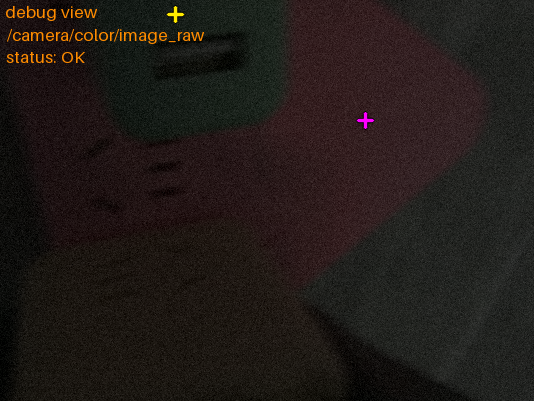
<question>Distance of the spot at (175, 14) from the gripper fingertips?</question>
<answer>That's about 87 mm.</answer>
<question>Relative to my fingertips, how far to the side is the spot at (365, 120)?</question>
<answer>About 45 mm right.</answer>
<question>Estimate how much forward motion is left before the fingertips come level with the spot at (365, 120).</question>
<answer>I'd say 24 mm.</answer>
